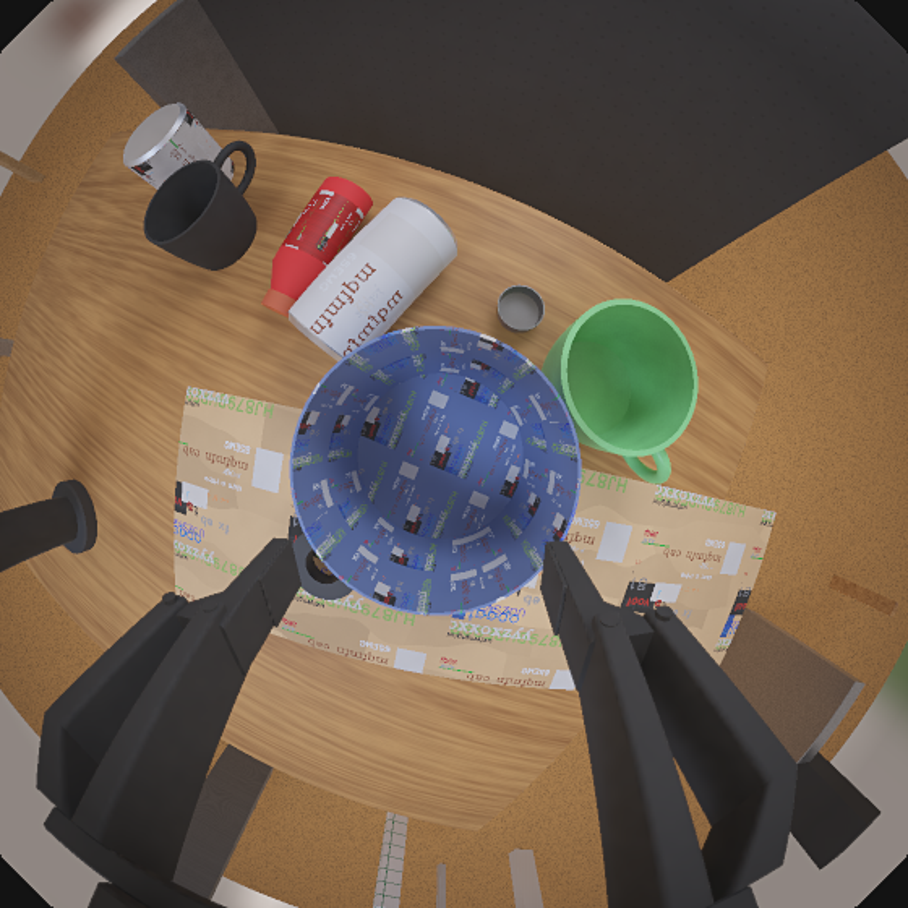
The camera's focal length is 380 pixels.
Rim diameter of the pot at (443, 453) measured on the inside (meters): 0.138 m
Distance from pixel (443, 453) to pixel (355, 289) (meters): 0.135 m
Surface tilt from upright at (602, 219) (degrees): 0°
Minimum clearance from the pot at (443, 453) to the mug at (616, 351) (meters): 0.012 m
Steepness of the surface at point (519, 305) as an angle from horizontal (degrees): 0°
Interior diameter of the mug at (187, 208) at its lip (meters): 0.077 m
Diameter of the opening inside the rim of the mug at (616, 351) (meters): 0.089 m
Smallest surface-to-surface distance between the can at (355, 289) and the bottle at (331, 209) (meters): 0.005 m
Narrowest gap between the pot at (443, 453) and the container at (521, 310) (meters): 0.047 m
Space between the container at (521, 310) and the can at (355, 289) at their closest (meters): 0.045 m
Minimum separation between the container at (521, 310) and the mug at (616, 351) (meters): 0.021 m
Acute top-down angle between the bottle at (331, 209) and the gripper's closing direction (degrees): 63°
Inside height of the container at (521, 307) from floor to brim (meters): 0.013 m
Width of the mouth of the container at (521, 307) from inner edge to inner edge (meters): 0.035 m
